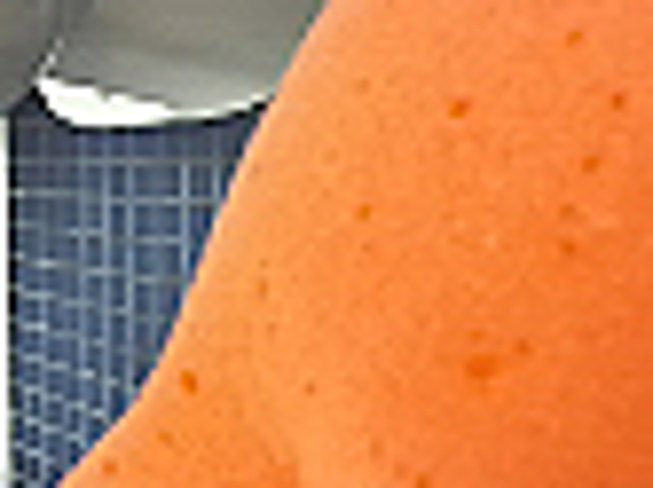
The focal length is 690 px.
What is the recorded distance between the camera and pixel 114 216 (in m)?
0.970

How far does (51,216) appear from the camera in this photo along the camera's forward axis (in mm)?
1065

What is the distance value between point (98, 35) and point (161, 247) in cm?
35.7

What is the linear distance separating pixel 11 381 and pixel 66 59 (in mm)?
738

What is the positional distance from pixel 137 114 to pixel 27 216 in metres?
0.347

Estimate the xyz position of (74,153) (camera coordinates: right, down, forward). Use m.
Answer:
(-0.370, -0.132, 1.017)

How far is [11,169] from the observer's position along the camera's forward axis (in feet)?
3.689

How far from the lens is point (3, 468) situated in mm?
1171

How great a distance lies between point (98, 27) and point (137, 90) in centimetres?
10.5

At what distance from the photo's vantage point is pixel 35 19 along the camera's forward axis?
464 millimetres

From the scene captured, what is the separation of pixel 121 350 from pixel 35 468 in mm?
344

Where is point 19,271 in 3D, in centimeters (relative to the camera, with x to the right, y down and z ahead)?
(-50.5, 4.6, 113.1)

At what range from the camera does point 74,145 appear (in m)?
1.016

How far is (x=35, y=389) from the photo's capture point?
112.5 cm

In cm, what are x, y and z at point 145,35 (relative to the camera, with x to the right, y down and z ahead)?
(-16.4, -18.9, 63.2)

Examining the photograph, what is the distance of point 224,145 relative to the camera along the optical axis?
32.77 inches

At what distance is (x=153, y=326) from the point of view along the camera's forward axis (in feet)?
3.052
